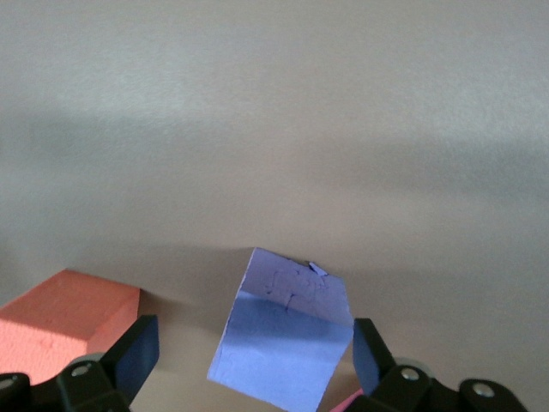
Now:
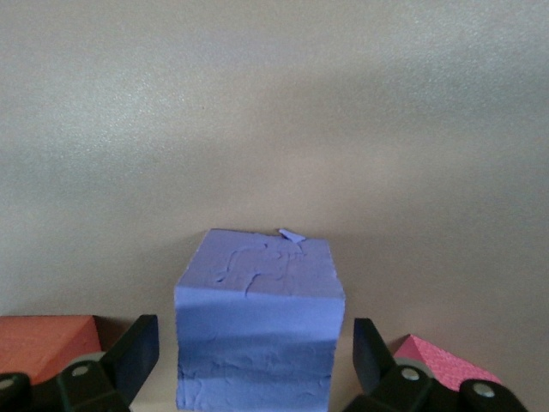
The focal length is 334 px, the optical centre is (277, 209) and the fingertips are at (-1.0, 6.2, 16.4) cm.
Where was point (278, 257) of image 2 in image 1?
[307, 284]
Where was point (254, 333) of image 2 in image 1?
[282, 338]
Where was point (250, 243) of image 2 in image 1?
[286, 267]
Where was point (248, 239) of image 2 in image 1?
[285, 263]
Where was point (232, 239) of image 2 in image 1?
[273, 260]
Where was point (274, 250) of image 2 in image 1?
[304, 277]
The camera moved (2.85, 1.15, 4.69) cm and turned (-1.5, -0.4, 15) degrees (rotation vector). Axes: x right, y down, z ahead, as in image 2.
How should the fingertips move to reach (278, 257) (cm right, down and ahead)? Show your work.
Same point in image 1: (307, 284)
Lens distortion: small
With the camera's turn undone = (307, 284) rotated by (1.5, 0.4, -15) degrees = (326, 264)
Disparity in x = 326 − 278 = 48 px
Pixels from centre = 326 − 277 = 49 px
Depth = (focal length × move right − pixels from centre × move ahead) ÷ disparity = (334 × 2.85 − 49 × 4.69) ÷ 48 = (951.9 − 229.81) ÷ 48 = 722.09 ÷ 48 = 15.0 cm
Right of the camera = (x − centre x) × depth ÷ focal length = (278 − 277) × 15.0 ÷ 334 = 0.0 cm
Down from the camera = (y − centre y) × depth ÷ focal length = (257 − 209) × 15.0 ÷ 334 = 2.2 cm
Offset = (right, down, depth) − fingertips = (0.0, 2.2, 15.0) − (-1.0, 6.2, 16.4) = (1.0, -4.0, -1.4) cm
Is that point where the fingertips would close? no
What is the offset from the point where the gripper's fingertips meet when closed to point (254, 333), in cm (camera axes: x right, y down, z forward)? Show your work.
Same point in image 1: (282, 338)
Lens distortion: small
With the camera's turn undone = (282, 338) rotated by (1.5, 0.4, -15) degrees = (316, 322)
Disparity in x = 316 − 254 = 62 px
Pixels from centre = 316 − 277 = 39 px
Depth = (focal length × move right − pixels from centre × move ahead) ÷ disparity = (334 × 2.85 − 39 × 4.69) ÷ 62 = (951.9 − 182.91) ÷ 62 = 768.99 ÷ 62 = 12.4 cm
Right of the camera = (x − centre x) × depth ÷ focal length = (254 − 277) × 12.4 ÷ 334 = -0.9 cm
Down from the camera = (y − centre y) × depth ÷ focal length = (333 − 209) × 12.4 ÷ 334 = 4.6 cm
Offset = (right, down, depth) − fingertips = (-0.9, 4.6, 12.4) − (-1.0, 6.2, 16.4) = (0.1, -1.6, -4.0) cm
Is that point where the fingertips would close? no
